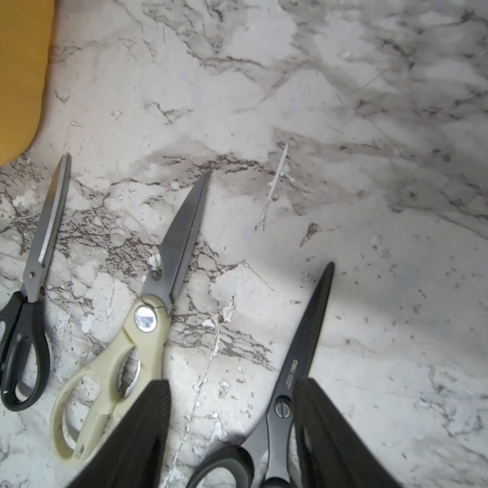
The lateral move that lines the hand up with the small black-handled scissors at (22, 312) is 0.135 m left.
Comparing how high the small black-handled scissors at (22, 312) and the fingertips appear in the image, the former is higher.
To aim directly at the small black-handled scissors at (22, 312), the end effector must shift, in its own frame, down.
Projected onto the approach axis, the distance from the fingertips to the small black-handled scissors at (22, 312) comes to 0.082 m.
